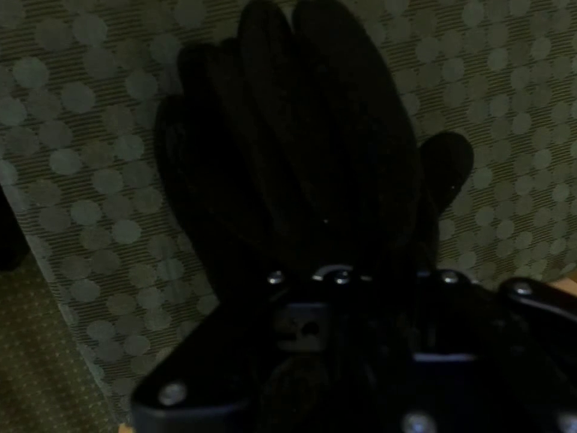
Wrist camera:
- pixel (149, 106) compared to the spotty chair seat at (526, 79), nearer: Pixel (149, 106).
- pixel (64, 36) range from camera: 200 millimetres.
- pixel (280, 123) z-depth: 173 millimetres.
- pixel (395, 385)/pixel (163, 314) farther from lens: Pixel (163, 314).
